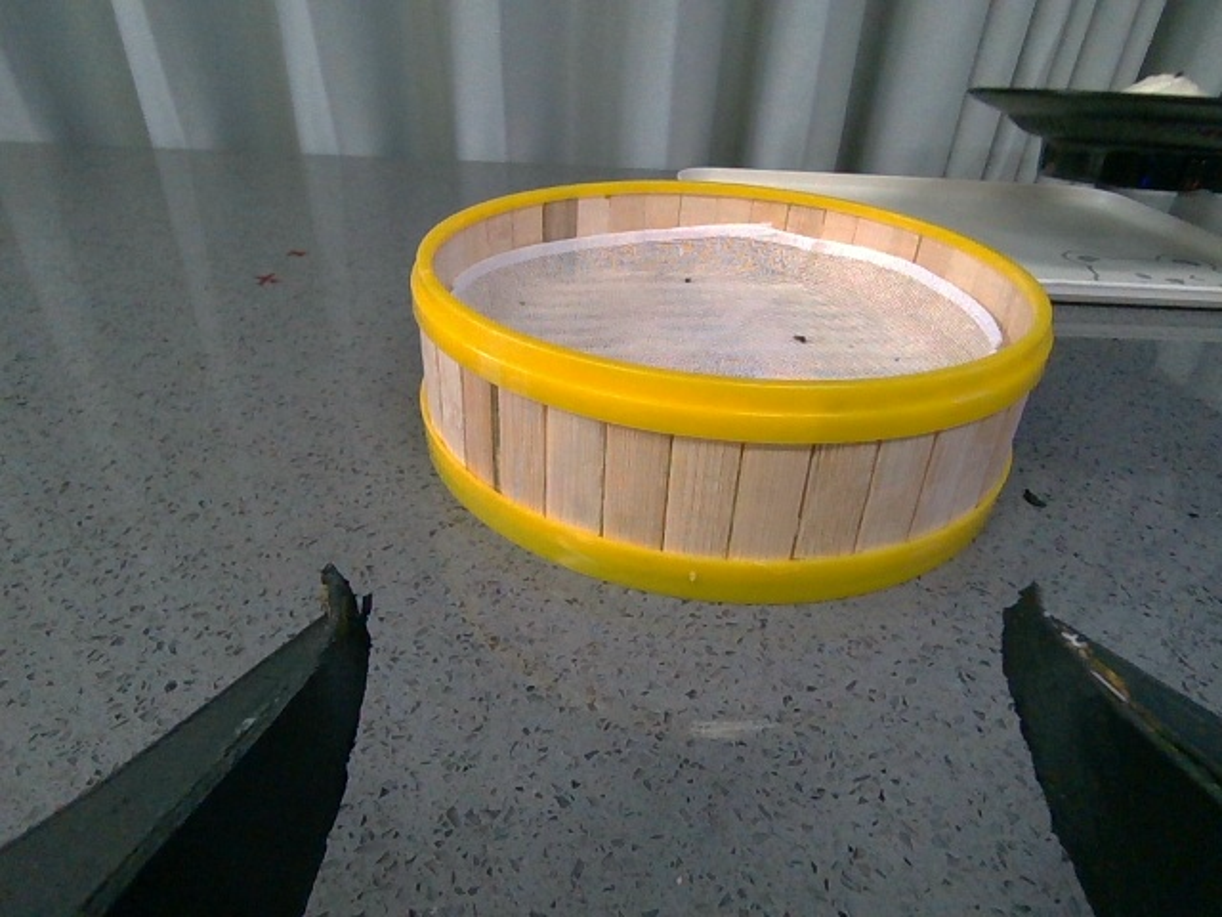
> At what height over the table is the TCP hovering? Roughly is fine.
3 inches
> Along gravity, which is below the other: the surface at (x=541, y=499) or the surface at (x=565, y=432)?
the surface at (x=541, y=499)
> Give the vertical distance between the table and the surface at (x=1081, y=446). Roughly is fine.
0 inches
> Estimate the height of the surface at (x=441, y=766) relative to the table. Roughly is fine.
0 inches
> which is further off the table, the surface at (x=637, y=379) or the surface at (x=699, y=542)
the surface at (x=637, y=379)
